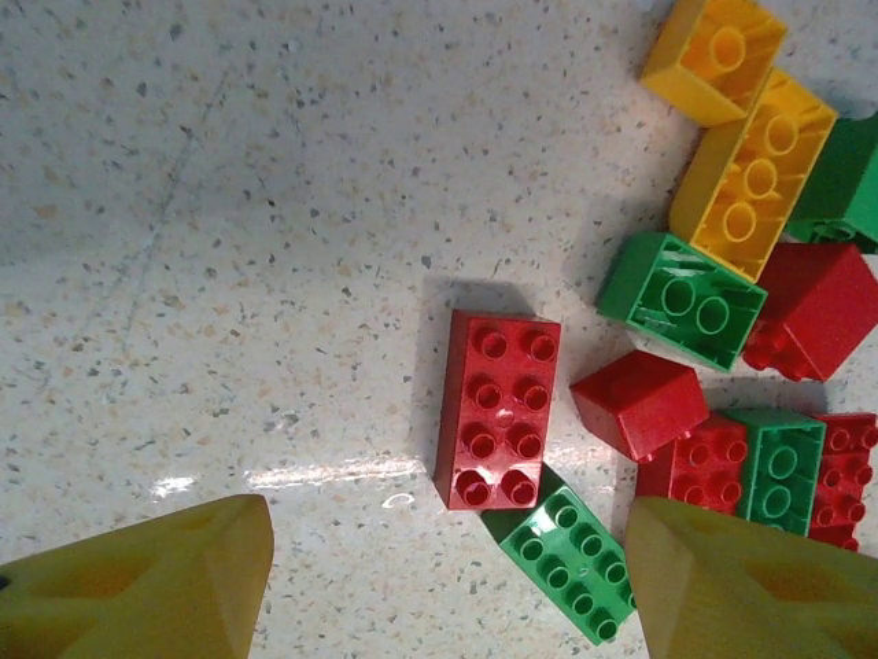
### Relative to the gripper's current aim, how far over and up or down is the yellow brick at column 708, row 65 in metres? Round it. Answer in a sentence.
0.08 m right and 0.07 m up should do it.

### Does the TCP fall short of the small red plastic brick at column 818, row 315 after 0.2 m along its heading?
nope

### Where does the small red plastic brick at column 818, row 315 sit, left or right, with respect to the gripper? Tell me briefly.
right

### What direction, left or right, puts the gripper in line with the red lego at column 501, row 356? Tell me briefly.
Right.

